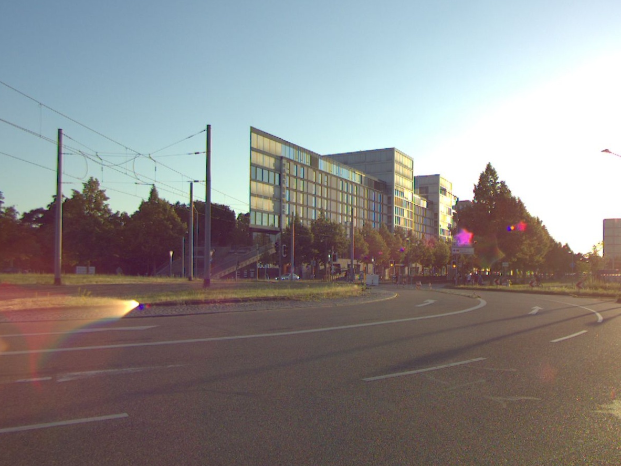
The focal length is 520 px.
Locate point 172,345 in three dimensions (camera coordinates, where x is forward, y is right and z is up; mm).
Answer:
(8655, -2300, -1813)

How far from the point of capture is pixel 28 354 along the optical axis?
7.76 meters

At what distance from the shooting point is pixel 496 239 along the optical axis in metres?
62.9

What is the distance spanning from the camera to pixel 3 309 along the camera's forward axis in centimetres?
1308

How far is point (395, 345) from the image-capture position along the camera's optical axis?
8.91 meters

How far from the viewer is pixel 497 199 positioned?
2477 inches

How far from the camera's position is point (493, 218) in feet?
205

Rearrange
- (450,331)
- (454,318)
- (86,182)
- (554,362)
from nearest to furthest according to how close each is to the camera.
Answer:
(554,362) → (450,331) → (454,318) → (86,182)

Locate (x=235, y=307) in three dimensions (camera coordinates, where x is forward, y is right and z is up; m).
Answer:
(15.20, -2.21, -2.12)

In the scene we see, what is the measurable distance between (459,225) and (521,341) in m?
56.1

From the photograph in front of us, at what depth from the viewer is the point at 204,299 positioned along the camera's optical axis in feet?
55.0

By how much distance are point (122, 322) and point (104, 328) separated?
119 cm

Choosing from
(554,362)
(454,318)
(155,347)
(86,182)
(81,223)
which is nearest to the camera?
(554,362)

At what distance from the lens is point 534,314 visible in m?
15.5

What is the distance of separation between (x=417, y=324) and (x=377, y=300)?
744 centimetres

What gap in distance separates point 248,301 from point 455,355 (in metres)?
9.27

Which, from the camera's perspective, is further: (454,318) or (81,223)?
(81,223)

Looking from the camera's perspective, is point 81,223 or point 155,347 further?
point 81,223

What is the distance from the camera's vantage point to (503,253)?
62481mm

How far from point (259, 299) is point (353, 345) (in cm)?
903

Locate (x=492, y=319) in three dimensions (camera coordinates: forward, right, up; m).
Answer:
(13.77, 4.93, -2.24)

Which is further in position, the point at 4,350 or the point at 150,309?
the point at 150,309

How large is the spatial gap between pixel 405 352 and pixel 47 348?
18.9 feet
